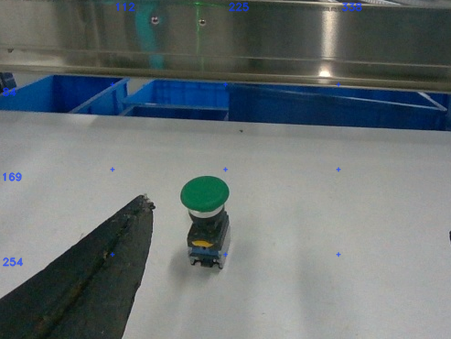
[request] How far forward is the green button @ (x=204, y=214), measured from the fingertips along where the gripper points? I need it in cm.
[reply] Around 13.0 centimeters.
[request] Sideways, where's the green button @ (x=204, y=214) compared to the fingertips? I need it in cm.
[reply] 6.2 centimeters left.
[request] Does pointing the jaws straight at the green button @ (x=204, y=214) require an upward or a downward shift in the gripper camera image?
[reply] Down.
